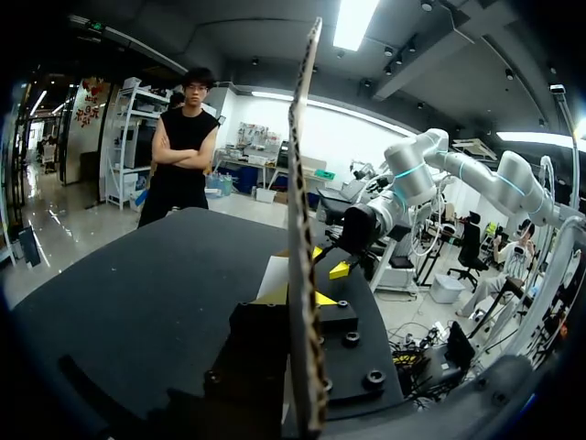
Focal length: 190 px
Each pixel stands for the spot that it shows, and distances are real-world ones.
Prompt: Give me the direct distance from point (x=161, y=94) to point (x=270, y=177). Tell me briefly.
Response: ~3.04 m

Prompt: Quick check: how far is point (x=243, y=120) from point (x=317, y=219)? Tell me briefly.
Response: Roughly 3.71 m in a straight line.

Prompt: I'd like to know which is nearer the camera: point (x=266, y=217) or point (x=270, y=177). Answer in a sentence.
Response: Point (x=266, y=217) is closer.

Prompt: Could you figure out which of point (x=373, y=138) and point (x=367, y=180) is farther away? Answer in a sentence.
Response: My answer is point (x=373, y=138).

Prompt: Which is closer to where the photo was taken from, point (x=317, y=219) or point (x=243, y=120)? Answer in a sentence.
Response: Point (x=317, y=219) sits closer.

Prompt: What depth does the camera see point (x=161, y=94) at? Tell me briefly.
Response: 2.14 m or so.

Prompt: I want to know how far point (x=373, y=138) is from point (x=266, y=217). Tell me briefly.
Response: Roughly 3.45 m.

